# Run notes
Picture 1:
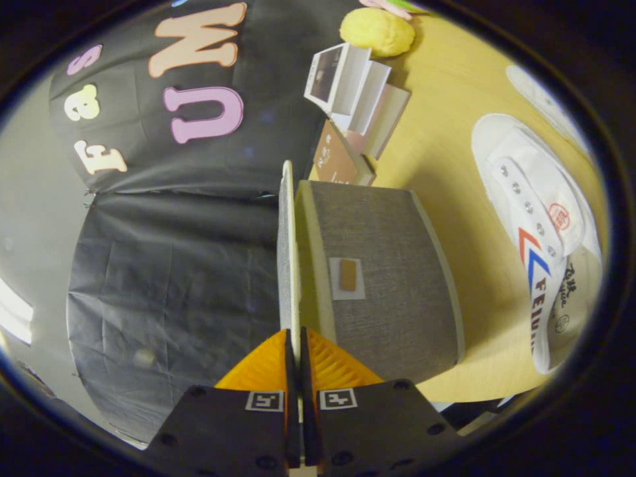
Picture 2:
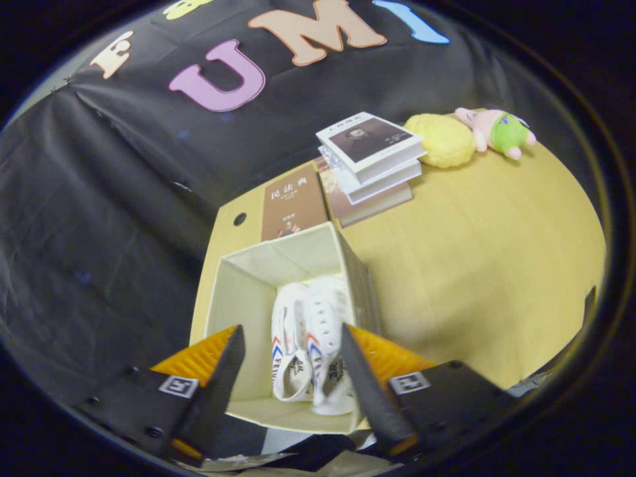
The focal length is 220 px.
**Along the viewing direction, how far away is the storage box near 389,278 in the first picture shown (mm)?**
roughly 193 millimeters

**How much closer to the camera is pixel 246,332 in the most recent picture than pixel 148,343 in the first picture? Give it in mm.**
302 millimeters

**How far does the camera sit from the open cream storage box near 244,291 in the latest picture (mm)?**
roughly 333 millimeters

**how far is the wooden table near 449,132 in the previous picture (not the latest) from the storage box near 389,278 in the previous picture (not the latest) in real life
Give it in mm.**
roughly 226 millimeters

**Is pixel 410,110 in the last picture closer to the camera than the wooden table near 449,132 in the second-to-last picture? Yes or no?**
no

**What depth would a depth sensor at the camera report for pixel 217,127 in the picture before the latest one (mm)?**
roughly 683 millimeters

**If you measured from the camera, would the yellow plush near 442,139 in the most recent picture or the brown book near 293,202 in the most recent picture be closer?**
the yellow plush

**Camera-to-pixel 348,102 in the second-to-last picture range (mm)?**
roughly 291 millimeters

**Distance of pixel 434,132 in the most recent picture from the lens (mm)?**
roughly 365 millimeters

